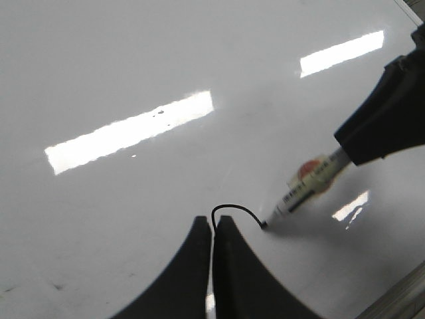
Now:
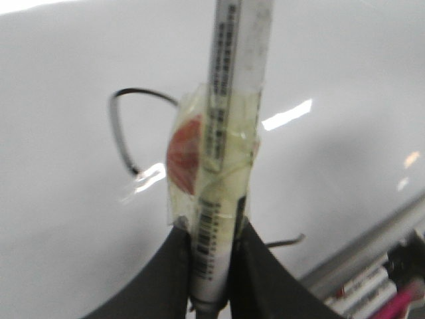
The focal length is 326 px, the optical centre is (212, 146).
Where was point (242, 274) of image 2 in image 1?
on the gripper
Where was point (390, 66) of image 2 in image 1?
hidden
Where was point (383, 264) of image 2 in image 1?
out of view
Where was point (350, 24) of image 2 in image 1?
hidden
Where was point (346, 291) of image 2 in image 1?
out of view
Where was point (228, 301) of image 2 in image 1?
on the gripper
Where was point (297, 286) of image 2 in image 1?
on the gripper
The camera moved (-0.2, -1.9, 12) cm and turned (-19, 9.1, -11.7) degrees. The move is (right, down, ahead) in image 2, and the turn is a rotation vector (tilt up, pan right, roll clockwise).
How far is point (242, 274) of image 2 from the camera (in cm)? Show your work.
Match in image 1: it moves with the camera, so can't triangulate
Depth by eye: about 8.5 cm
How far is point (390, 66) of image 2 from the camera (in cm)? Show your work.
Match in image 1: hidden, so can't triangulate
Depth by eye: about 28.0 cm
